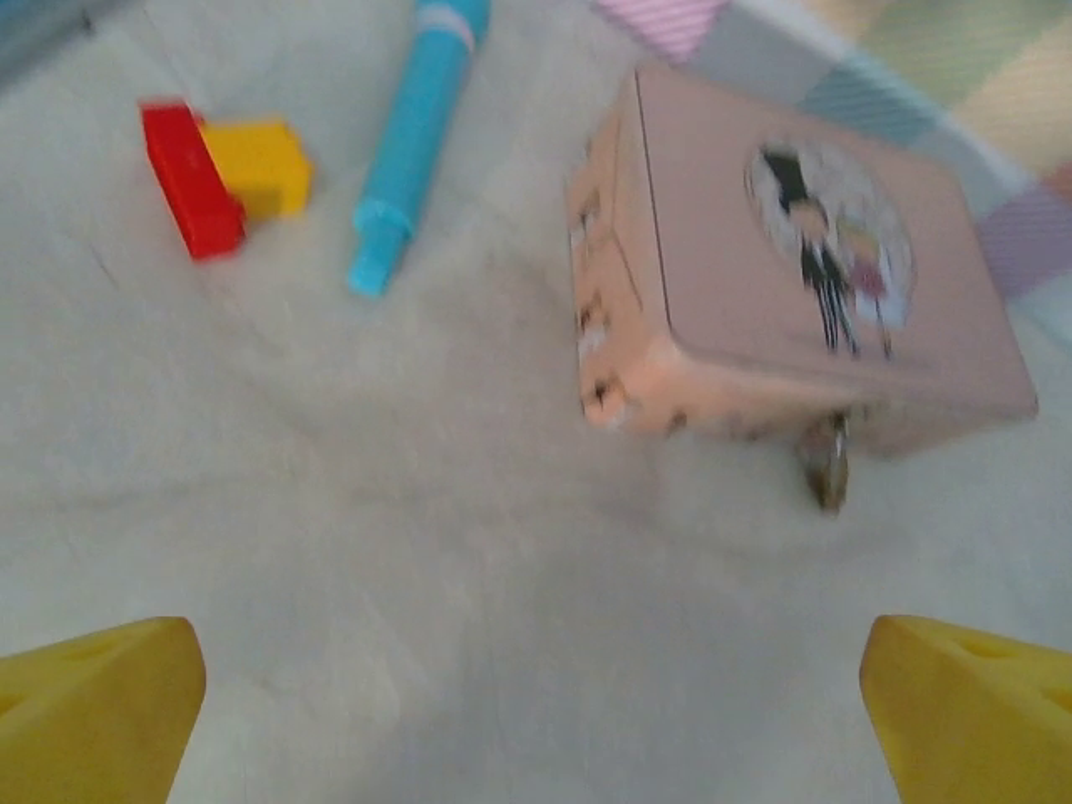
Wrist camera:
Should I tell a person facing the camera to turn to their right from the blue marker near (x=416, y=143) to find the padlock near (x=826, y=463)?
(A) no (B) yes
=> (A) no
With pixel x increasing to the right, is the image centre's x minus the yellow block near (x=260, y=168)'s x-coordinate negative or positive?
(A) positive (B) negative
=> (A) positive
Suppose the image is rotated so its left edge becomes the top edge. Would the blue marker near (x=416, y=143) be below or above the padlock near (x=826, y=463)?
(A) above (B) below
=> (A) above
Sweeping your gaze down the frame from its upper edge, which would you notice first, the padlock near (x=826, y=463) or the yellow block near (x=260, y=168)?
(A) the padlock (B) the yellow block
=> (B) the yellow block
